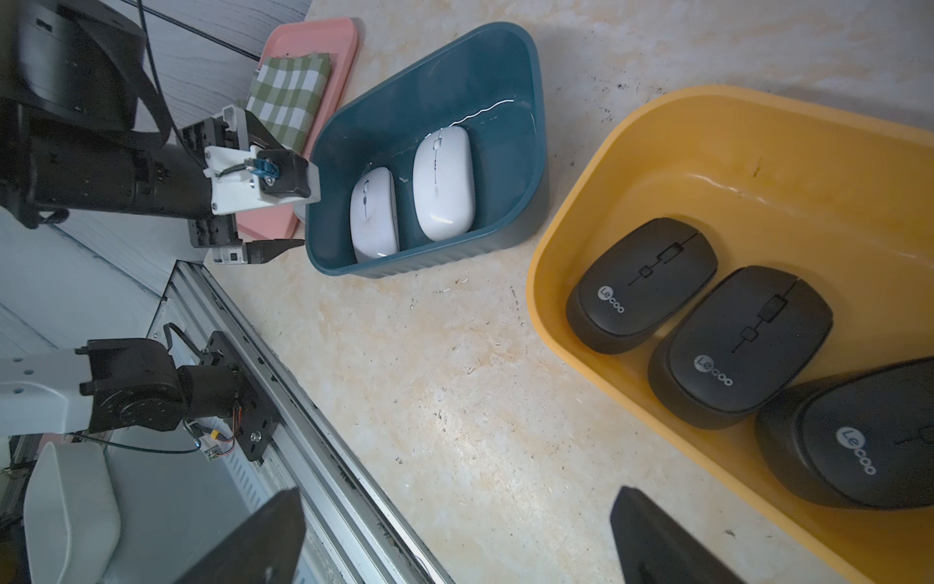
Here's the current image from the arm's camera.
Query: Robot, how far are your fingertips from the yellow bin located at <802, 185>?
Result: Something like 242 millimetres.
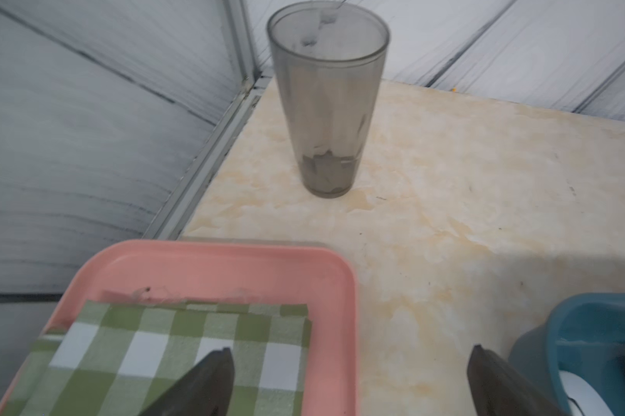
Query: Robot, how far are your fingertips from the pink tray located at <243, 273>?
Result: Something like 147 millimetres.
